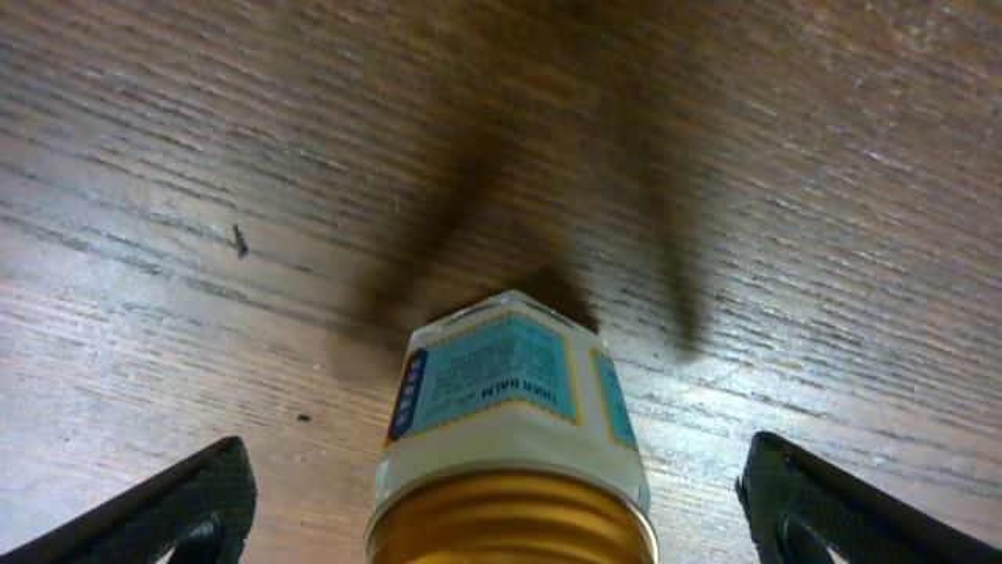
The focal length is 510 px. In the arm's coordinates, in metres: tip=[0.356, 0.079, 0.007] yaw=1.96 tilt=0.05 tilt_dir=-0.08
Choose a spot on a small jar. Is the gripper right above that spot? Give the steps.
Small jar: at (512, 480)
Where the gripper would land: (499, 396)
Gap right in the picture ~ 0.003 m
Gap up in the picture ~ 0.025 m (as if seen from straight overhead; perspective puts the point's pixel below the landing spot)
Picture right, in the arm's axes = (cos(yaw), sin(yaw)) = (cos(1.96), sin(1.96)) = (-0.379, 0.925)
Picture up, in the arm's axes = (-sin(yaw), cos(yaw)) = (-0.925, -0.379)
Move = gap right * picture right + gap up * picture up = 0.003 * (-0.379, 0.925) + 0.025 * (-0.925, -0.379) = (-0.024, -0.007) m
Goal = tip + move = (0.356, 0.079) + (-0.024, -0.007) = (0.332, 0.072) m
Length of the move = sqrt((-0.024)**2 + (-0.007)**2) = 0.025 m
Lined up (within 0.02 m)? 0.025 >= 0.02, so no
